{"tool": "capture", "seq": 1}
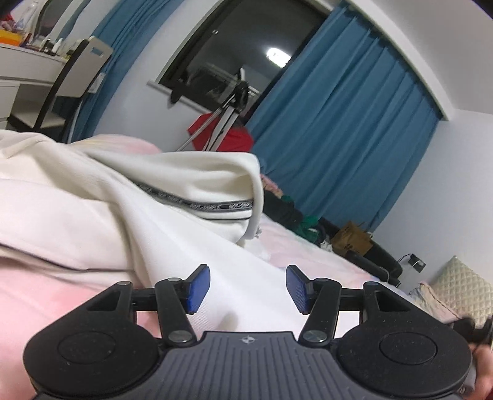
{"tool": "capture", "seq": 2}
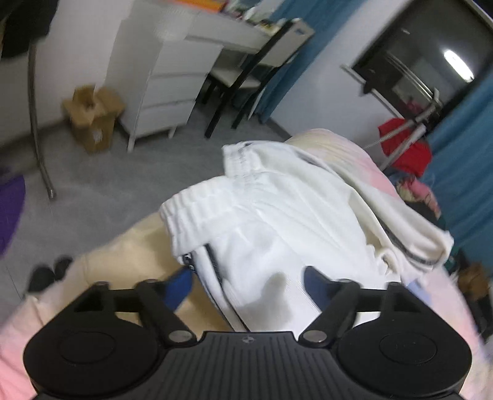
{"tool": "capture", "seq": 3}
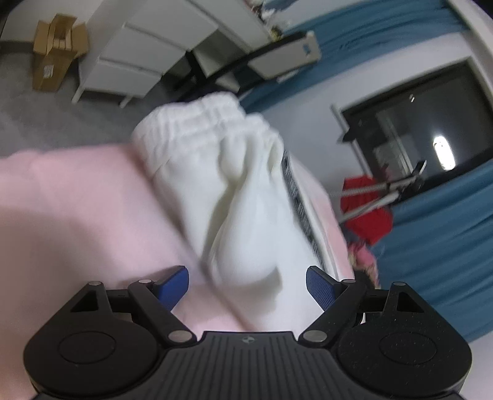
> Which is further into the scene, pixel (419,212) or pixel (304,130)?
Pixel (304,130).
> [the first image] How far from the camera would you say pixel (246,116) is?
5.6 feet.
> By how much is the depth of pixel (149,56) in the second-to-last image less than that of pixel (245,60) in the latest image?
0.8 feet.
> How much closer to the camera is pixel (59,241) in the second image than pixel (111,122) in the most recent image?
0.8 feet.
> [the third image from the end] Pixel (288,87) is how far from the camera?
5.1 feet.
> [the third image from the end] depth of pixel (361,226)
6.9 feet.
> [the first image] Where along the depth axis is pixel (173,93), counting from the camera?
5.1 feet.
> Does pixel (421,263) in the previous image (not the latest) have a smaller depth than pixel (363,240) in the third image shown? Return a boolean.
True
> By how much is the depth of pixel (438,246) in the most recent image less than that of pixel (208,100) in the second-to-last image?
1.8 feet.
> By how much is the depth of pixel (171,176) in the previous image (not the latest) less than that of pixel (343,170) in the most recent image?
1.5 feet.
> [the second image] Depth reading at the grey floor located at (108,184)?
3.1 feet.
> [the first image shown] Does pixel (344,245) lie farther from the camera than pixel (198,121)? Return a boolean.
True
